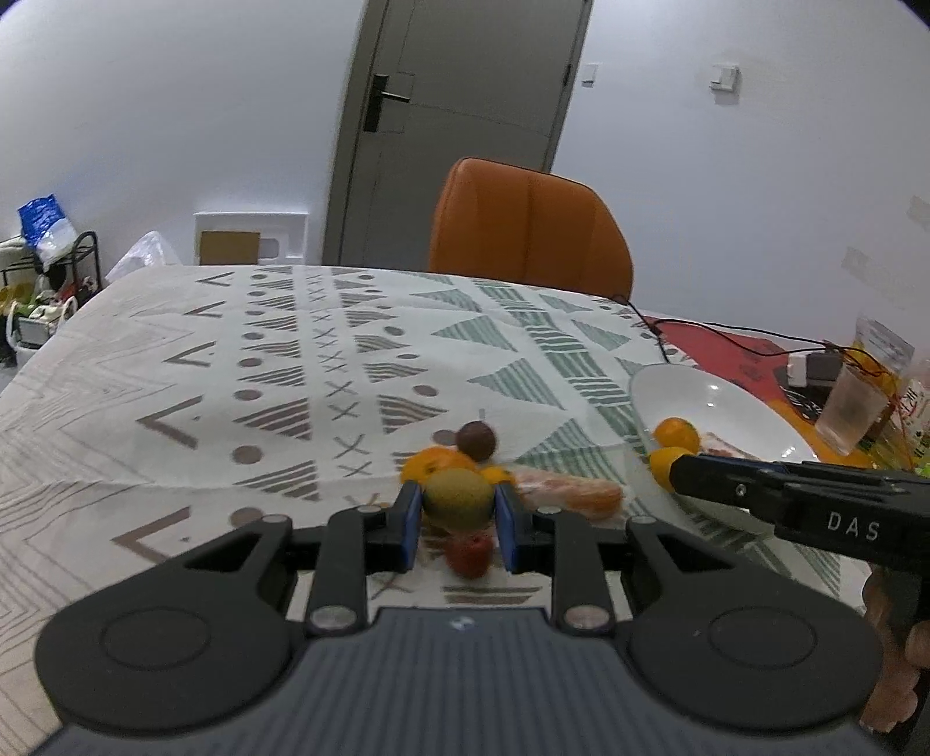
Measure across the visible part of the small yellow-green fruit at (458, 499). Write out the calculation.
Physical size: about 2.2 cm
Endpoints: (458, 468), (458, 531)
Size in pixels = 531 - 468 = 63 px
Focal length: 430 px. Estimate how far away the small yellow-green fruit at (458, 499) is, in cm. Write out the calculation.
Depth = focal length * physical size / size in pixels = 430 * 2.2 / 63 = 15.0 cm
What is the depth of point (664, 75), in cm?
99.7
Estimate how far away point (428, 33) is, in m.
1.211
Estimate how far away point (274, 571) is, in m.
0.075
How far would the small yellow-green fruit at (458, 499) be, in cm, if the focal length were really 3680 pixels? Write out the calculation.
Depth = focal length * physical size / size in pixels = 3680 * 2.2 / 63 = 128.5 cm
